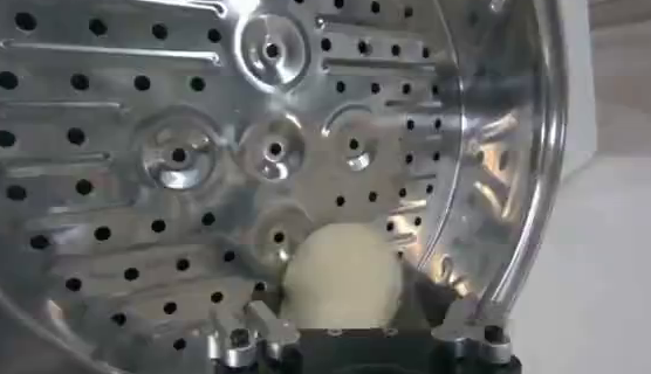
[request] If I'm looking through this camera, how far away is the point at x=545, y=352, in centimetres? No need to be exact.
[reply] 36 cm
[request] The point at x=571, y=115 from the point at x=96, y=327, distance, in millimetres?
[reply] 655 mm
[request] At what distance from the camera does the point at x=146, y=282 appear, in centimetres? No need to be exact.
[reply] 19 cm
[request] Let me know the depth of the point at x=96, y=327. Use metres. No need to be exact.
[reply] 0.19 m
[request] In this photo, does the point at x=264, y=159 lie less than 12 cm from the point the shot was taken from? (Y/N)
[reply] N
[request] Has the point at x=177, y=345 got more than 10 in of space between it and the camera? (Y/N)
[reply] N
